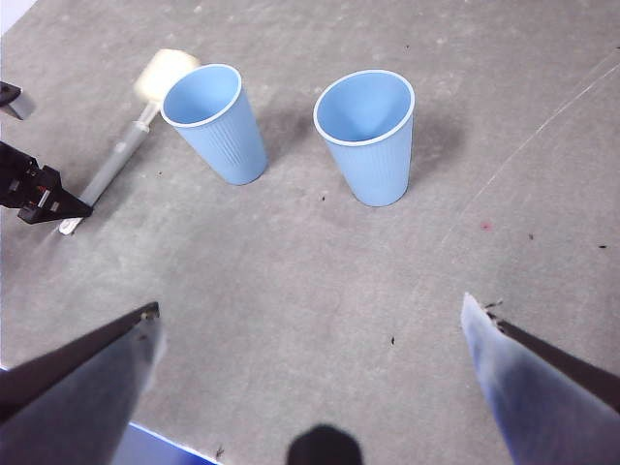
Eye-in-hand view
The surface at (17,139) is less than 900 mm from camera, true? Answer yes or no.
Yes

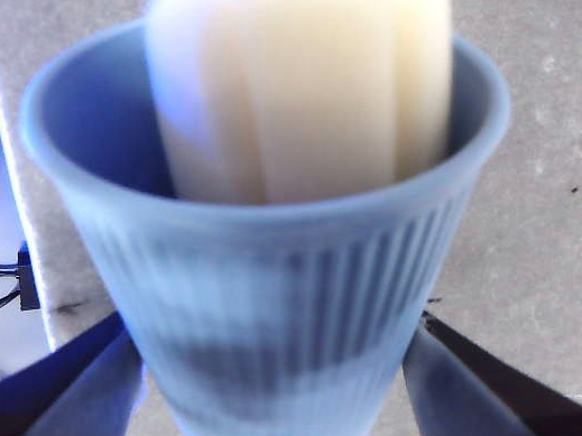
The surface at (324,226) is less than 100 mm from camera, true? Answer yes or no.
Yes

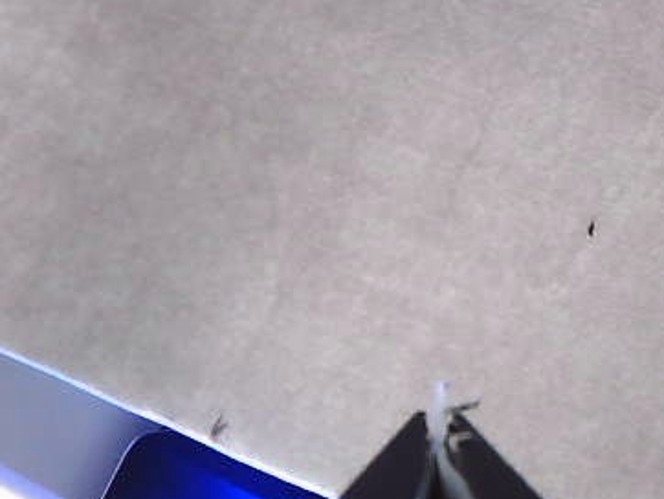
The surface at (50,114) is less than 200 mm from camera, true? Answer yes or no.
No

